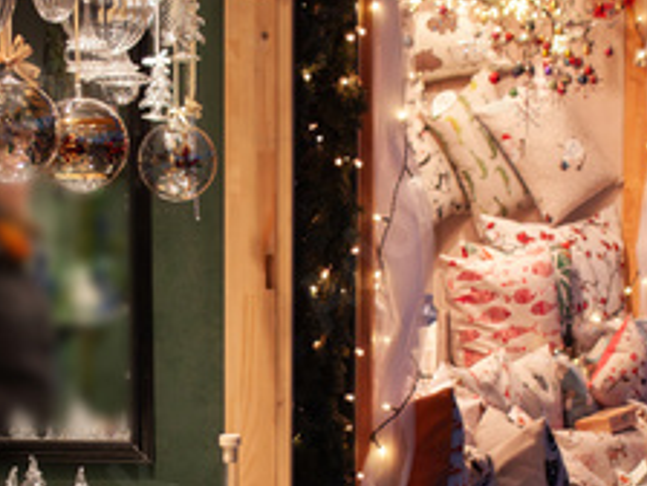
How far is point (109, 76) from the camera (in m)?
2.844
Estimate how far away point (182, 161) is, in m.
3.031
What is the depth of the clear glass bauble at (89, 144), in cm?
250.0
